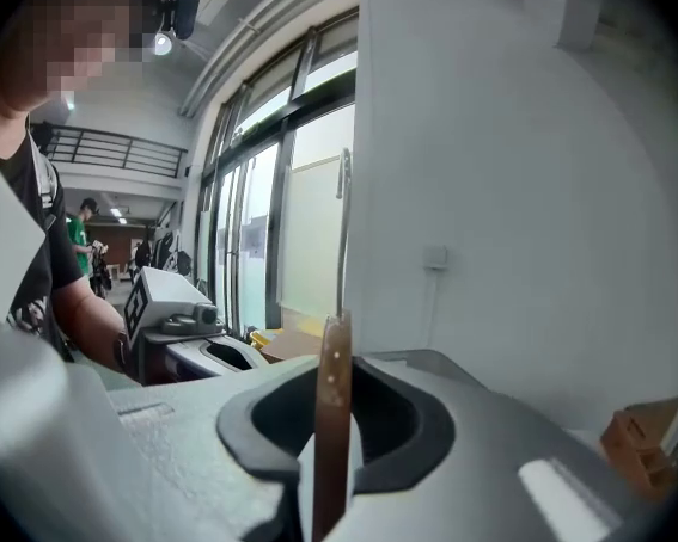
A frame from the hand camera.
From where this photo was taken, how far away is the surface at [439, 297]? 0.6 m
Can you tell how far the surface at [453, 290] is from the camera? 0.6 m
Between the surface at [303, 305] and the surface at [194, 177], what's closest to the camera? the surface at [303, 305]
